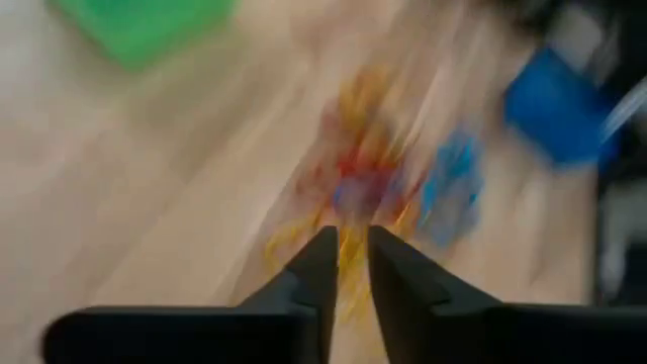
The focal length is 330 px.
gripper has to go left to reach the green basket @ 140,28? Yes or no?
yes
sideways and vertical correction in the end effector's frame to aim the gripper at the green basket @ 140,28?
left 141 mm, then up 80 mm
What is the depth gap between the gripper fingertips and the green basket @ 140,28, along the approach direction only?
154 mm
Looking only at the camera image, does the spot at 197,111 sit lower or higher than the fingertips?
higher
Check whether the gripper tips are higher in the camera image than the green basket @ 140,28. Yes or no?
no
